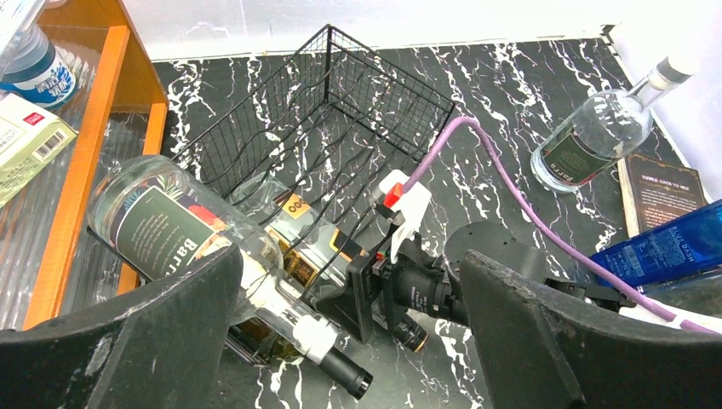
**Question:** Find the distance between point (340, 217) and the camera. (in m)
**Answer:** I'd estimate 0.528 metres.

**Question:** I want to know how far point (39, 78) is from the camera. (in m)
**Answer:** 0.342 metres from the camera.

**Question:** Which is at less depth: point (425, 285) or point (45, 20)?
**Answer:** Point (425, 285) sits closer.

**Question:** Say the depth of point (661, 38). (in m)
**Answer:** Roughly 0.716 metres.

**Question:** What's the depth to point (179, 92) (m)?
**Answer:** Point (179, 92) sits about 0.585 metres away.

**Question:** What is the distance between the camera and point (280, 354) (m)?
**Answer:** Looks like 0.414 metres.

